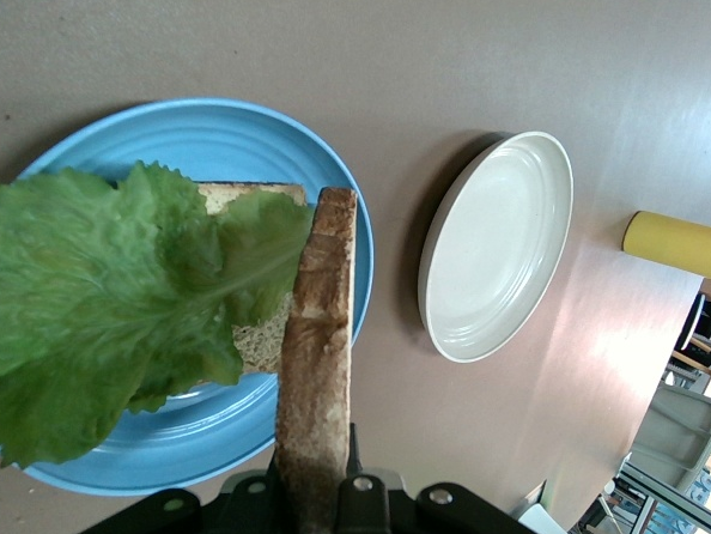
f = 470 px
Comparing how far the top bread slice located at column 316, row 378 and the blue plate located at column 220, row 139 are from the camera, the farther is the blue plate.
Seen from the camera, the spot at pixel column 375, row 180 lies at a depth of 299 mm.
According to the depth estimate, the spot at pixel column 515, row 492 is 716 mm from the camera.
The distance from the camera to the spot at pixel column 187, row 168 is 209 mm.
